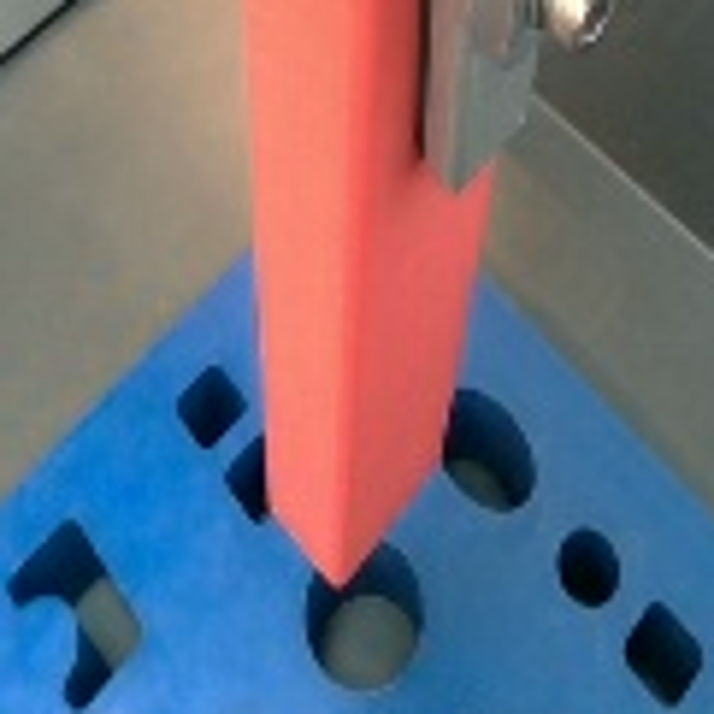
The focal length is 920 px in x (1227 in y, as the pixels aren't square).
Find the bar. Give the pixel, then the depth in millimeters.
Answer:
[362,203], 138 millimeters

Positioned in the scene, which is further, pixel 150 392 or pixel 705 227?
pixel 705 227

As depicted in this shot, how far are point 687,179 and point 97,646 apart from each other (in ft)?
1.02

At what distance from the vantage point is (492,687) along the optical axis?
0.33 meters

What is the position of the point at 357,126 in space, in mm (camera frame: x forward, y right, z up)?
(128, 0, 24)

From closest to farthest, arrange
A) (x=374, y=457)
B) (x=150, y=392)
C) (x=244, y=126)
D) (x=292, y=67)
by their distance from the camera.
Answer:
(x=292, y=67), (x=374, y=457), (x=150, y=392), (x=244, y=126)

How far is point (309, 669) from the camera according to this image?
331mm

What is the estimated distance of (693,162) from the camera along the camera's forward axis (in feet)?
1.43

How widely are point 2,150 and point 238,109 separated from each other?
0.13m

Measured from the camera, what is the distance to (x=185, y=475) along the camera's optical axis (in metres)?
0.36

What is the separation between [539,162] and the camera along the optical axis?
470 mm

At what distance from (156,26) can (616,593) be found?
0.34 m

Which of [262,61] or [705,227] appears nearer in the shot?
[262,61]

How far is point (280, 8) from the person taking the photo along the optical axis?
0.414ft

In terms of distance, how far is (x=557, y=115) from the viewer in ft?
1.58

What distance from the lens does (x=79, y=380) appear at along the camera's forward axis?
43.5 cm

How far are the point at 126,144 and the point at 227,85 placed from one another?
0.06 m

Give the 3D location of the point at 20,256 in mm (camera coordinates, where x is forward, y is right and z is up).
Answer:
(464, -171, 39)
